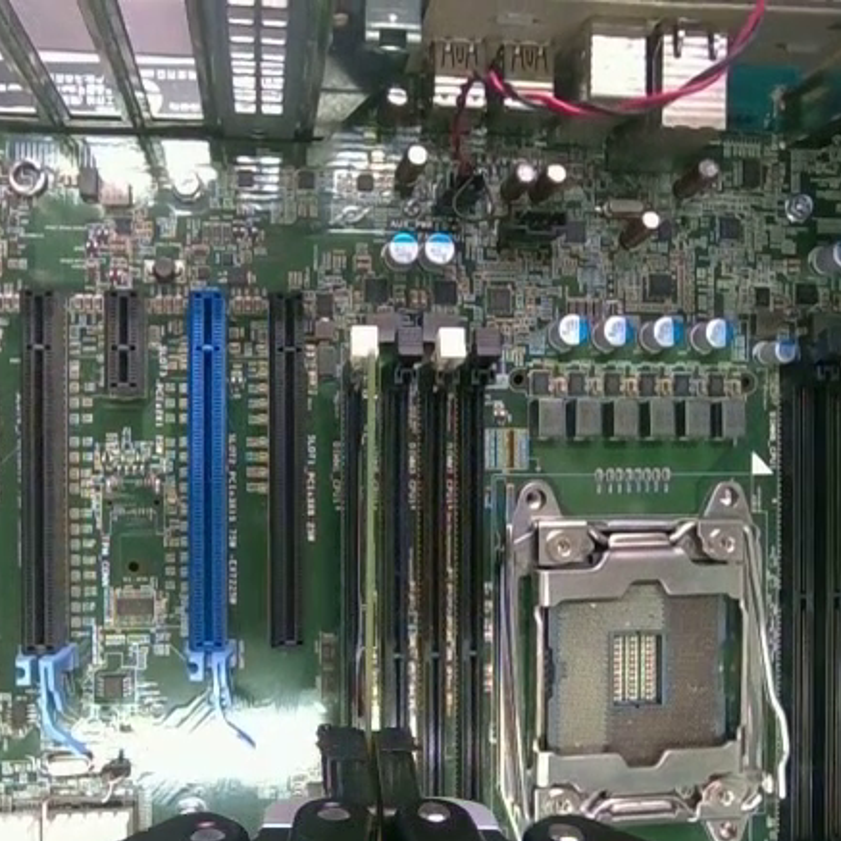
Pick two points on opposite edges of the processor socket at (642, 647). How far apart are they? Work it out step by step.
Physical size ≈ 8.3 cm
Endpoints: (641, 819), (644, 517)
Size in pixels = √((644 − 641)² + (819 − 517)²) = 302 px
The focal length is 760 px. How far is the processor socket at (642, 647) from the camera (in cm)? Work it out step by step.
Distance = focal length × physical size / size in pixels = 760 × 8.3 / 302 = 20.9 cm
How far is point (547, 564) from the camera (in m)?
0.203
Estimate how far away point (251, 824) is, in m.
0.201
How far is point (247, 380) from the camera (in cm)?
20.0
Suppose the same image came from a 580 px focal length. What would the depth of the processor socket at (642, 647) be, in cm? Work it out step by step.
Distance = focal length × physical size / size in pixels = 580 × 8.3 / 302 = 15.9 cm
